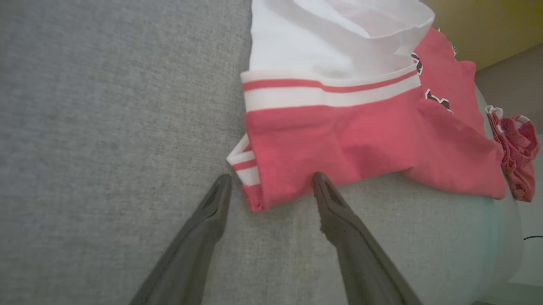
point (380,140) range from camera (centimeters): 13.2
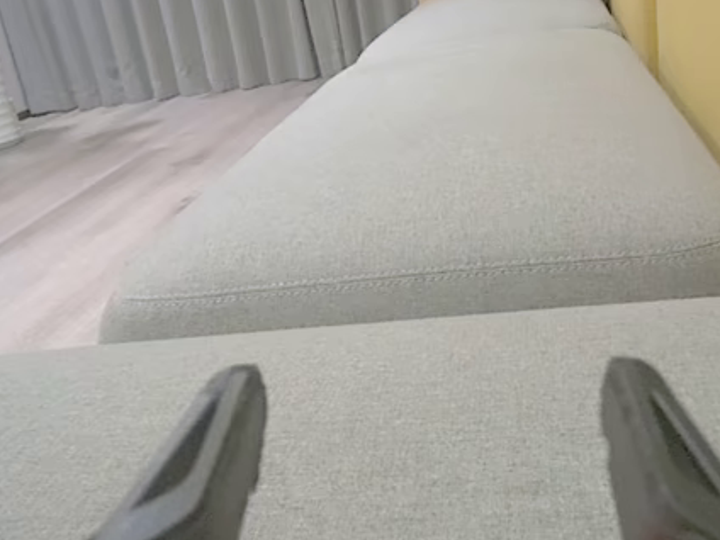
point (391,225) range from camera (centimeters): 68.9
